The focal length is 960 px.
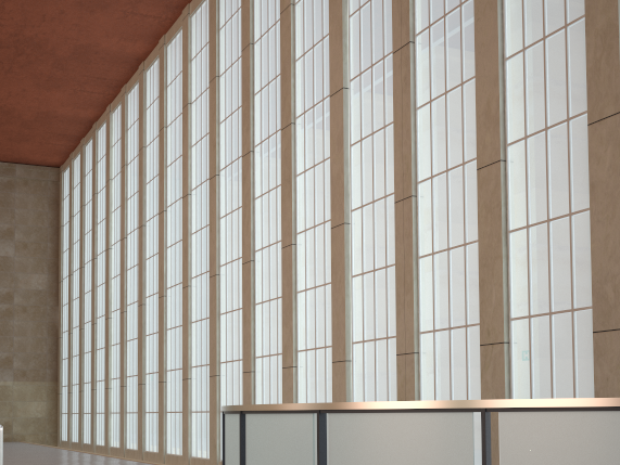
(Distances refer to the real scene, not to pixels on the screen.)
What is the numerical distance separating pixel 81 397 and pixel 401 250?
118 ft

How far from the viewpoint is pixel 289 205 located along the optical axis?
2792 cm

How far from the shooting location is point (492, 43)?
1921cm

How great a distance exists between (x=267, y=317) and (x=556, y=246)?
13.7 m

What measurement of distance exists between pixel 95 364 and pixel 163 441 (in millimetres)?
13630

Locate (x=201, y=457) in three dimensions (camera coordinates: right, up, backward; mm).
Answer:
(-3935, -8125, -34106)

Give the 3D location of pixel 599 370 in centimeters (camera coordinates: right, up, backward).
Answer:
(476, -225, -1549)

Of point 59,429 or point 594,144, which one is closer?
point 594,144

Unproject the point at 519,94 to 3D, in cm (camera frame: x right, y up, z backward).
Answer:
(395, 257, -1849)

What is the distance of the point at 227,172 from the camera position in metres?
33.4

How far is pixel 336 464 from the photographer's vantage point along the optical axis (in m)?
10.7

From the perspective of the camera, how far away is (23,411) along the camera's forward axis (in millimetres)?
58944

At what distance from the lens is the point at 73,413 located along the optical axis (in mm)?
55773

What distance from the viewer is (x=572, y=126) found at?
1697 cm

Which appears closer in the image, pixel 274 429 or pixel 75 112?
pixel 274 429

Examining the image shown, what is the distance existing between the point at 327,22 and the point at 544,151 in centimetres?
1072

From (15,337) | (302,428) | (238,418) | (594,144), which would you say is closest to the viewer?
(302,428)

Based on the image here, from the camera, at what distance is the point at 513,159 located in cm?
1849

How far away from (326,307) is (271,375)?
4183mm

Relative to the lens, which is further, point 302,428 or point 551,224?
point 551,224

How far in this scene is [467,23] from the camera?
66.8 feet

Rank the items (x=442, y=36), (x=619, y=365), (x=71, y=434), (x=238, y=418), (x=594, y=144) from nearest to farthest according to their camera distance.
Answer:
(x=238, y=418), (x=619, y=365), (x=594, y=144), (x=442, y=36), (x=71, y=434)

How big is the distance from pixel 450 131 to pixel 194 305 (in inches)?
693
